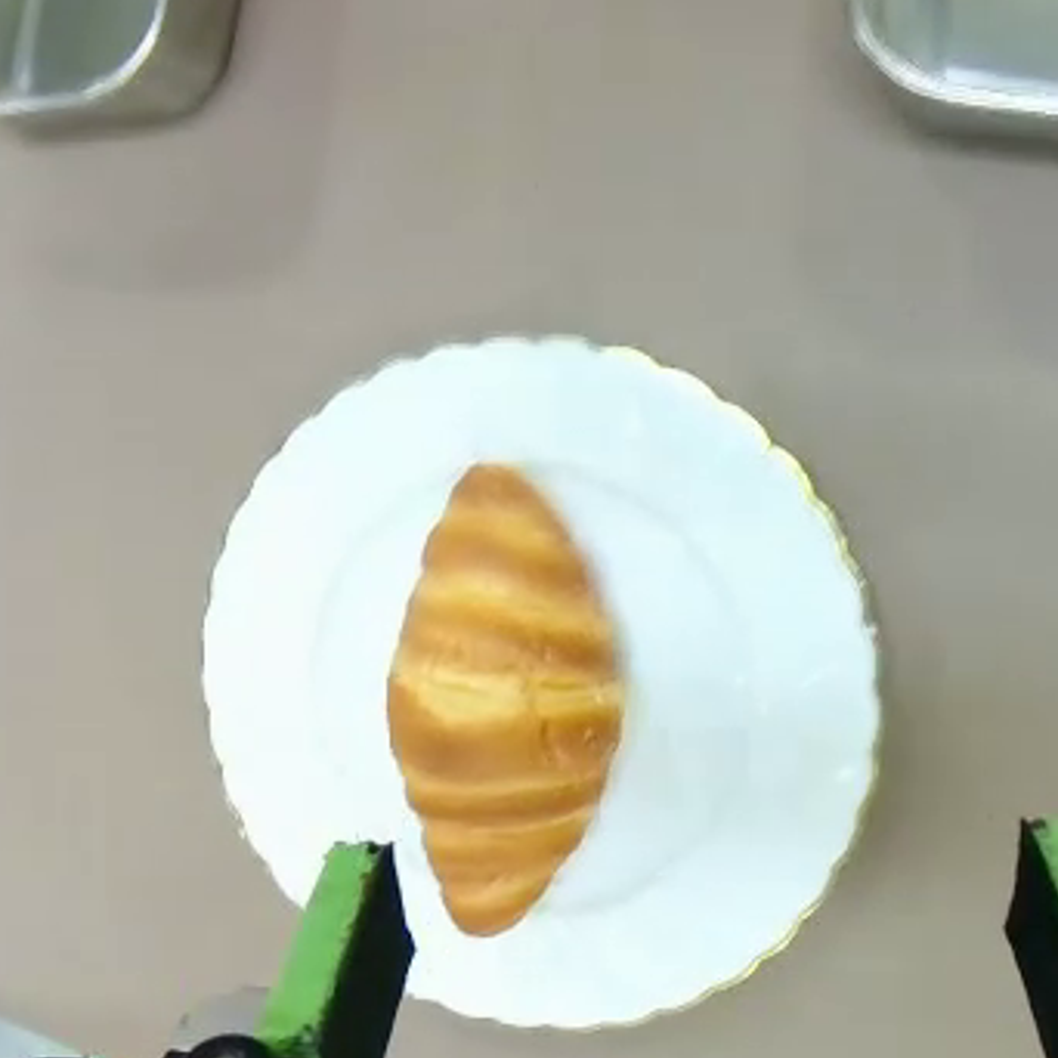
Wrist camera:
- the croissant seen at (499,697) width across: 0.07 m
- the croissant seen at (499,697) span: 0.14 m
- the croissant seen at (499,697) depth estimate: 0.31 m
